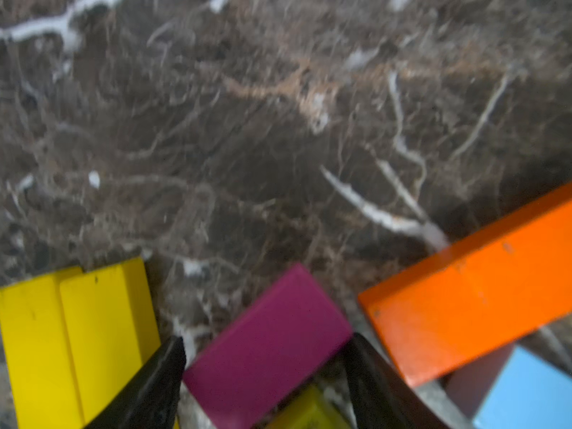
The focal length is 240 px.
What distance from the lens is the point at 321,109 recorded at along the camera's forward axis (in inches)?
4.03

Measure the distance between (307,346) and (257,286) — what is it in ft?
0.094

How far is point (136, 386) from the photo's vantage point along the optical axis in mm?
65

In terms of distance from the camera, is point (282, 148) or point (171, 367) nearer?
point (171, 367)

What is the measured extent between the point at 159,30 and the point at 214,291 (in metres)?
0.114

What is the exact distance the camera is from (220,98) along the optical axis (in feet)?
0.337

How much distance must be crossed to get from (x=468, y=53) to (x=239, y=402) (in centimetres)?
15.0

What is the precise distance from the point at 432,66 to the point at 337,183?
5.8cm

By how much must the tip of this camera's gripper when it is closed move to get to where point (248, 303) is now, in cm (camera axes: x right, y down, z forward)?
(-0.6, -1.3, 0.5)

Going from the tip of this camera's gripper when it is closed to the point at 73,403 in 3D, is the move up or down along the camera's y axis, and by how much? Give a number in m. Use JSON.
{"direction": "down", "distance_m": 0.022}

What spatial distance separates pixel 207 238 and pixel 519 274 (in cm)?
11.0

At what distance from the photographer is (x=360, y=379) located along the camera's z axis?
85mm

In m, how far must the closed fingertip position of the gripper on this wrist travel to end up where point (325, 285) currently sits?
0.034

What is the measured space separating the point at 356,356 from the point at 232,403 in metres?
0.046

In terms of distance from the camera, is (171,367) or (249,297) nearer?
(171,367)

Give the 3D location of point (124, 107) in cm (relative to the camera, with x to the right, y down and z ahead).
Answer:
(-7.5, -4.6, 10.3)

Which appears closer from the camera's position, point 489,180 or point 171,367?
point 171,367

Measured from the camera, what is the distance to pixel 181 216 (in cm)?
10.2

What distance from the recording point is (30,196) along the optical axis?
10.3 centimetres

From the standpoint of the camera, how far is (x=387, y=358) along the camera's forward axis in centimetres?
10.0

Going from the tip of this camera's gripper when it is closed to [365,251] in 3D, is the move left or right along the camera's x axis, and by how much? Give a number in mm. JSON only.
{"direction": "right", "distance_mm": 42}

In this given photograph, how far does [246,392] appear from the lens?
84mm

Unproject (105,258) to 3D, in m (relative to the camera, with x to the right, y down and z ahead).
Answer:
(-0.083, 0.019, 0.102)

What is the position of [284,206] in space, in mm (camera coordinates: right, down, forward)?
(-1, -3, 102)

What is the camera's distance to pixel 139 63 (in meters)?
0.103
